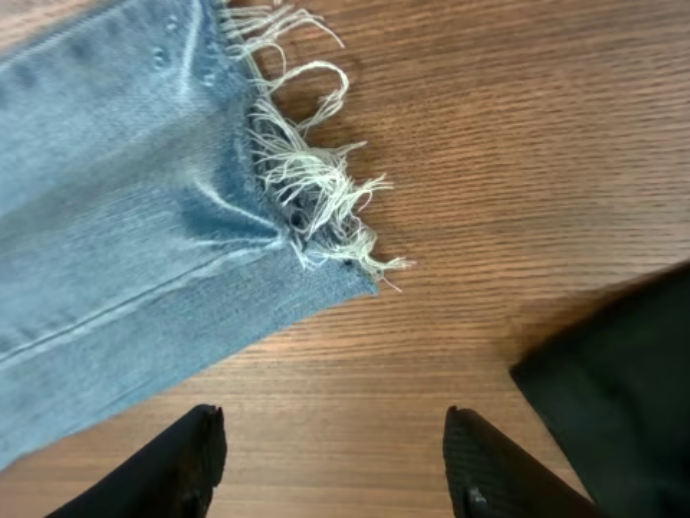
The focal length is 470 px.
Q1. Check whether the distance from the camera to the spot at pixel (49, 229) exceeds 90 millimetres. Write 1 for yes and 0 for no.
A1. 1

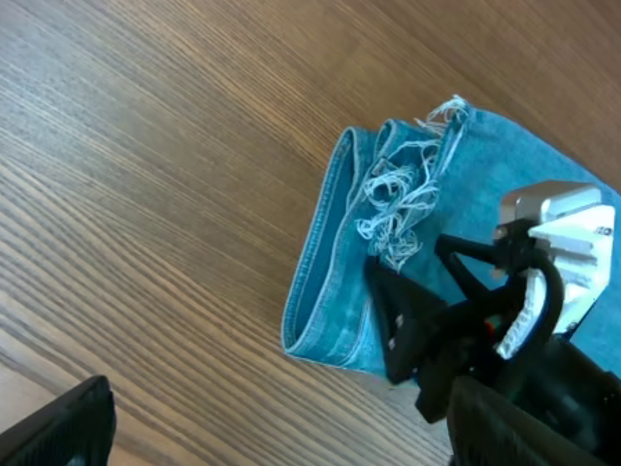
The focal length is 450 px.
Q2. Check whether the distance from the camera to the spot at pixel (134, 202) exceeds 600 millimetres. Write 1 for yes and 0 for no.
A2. 0

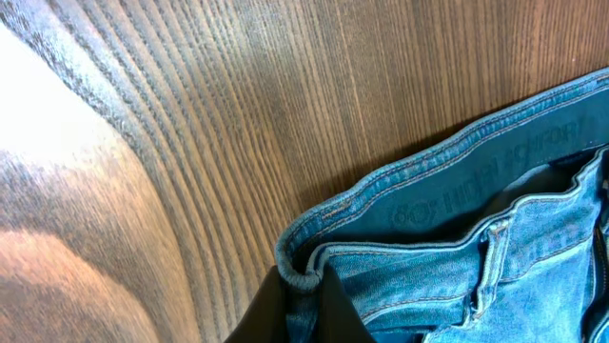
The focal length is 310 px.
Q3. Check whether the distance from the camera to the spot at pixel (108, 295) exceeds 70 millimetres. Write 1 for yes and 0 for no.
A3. 1

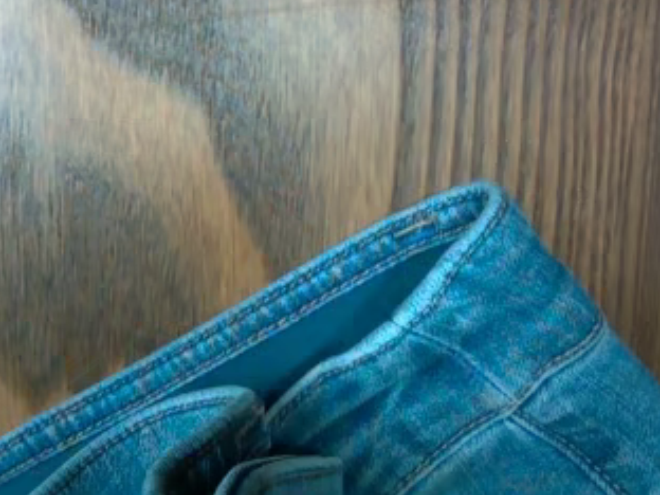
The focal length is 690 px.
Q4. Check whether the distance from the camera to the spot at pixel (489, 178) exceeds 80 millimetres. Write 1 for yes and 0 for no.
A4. 1

